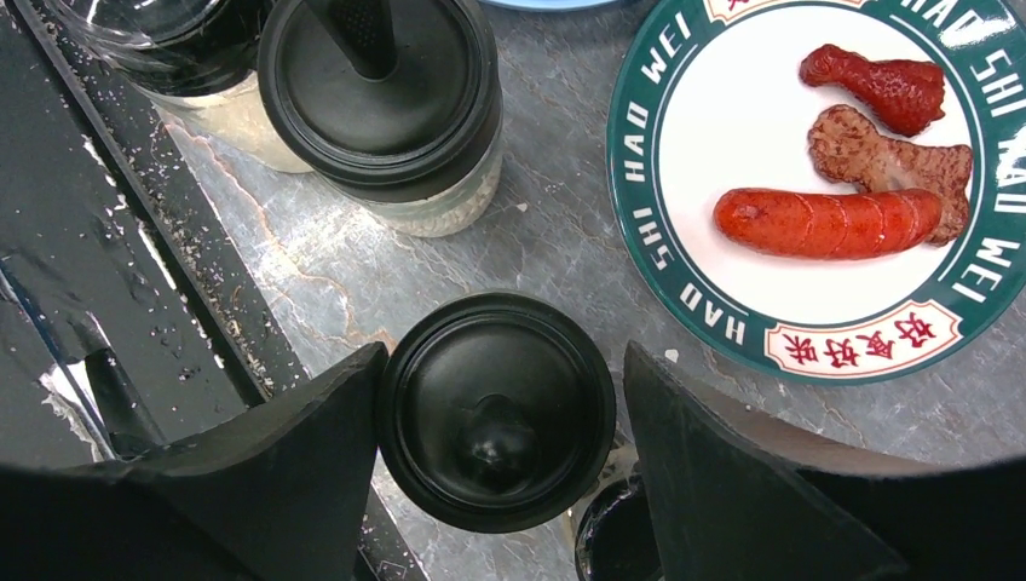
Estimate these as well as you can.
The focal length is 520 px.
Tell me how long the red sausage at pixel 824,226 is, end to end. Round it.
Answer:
9 centimetres
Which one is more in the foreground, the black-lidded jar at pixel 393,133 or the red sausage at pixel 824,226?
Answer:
The black-lidded jar
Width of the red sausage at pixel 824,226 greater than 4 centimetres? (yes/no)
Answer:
No
